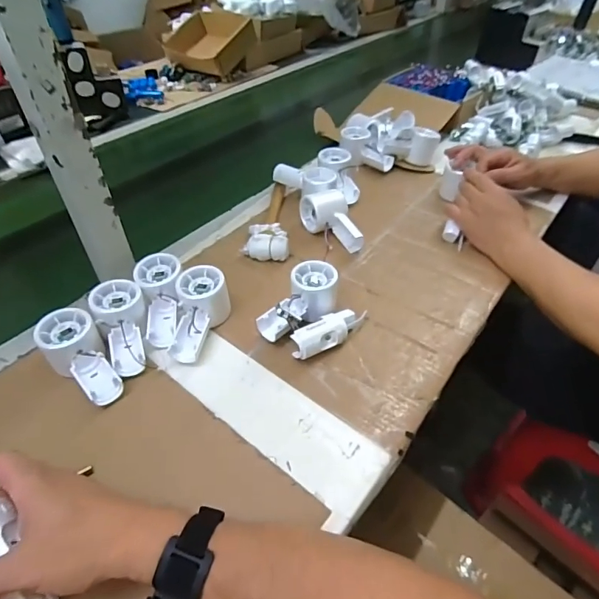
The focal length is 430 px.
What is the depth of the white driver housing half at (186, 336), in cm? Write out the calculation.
Opposite edges: (201, 309), (180, 363)
Actual span ~ 6.8 cm
Span in the image = sqrt((201 - 180)**2 + (363 - 309)**2) = 58 px
Distance from the camera = focal length * actual span / span in the image = 430 * 6.8 / 58 = 50.4 cm
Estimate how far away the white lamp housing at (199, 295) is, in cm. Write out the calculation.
Opposite edges: (211, 265), (211, 328)
Actual span ~ 7.8 cm
Span in the image = 328 - 265 = 63 px
Distance from the camera = focal length * actual span / span in the image = 430 * 7.8 / 63 = 53.2 cm
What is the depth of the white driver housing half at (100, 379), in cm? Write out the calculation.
Opposite edges: (78, 353), (114, 401)
Actual span ~ 6.6 cm
Span in the image = sqrt((114 - 78)**2 + (401 - 353)**2) = 60 px
Distance from the camera = focal length * actual span / span in the image = 430 * 6.6 / 60 = 47.3 cm
